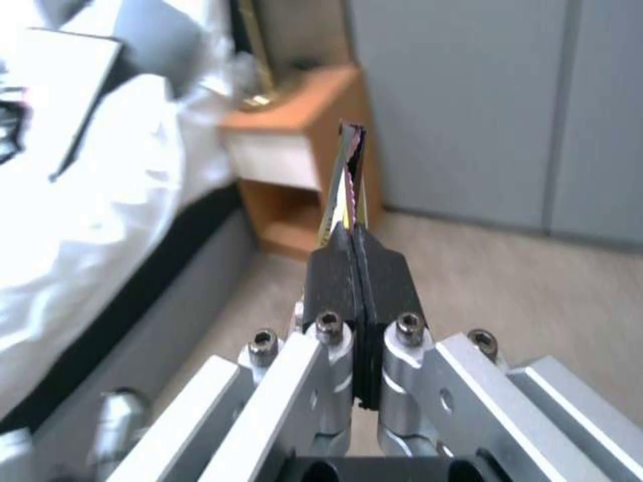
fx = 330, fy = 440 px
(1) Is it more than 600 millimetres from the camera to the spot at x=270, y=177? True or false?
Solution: true
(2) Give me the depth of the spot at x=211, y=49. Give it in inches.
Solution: ~46.4 inches
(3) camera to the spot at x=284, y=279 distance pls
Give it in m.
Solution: ~1.318 metres
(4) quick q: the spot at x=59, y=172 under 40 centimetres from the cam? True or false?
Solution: false
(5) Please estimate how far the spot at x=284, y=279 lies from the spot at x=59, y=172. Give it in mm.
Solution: ~759 millimetres
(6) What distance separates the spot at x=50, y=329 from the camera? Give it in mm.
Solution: ~780 millimetres
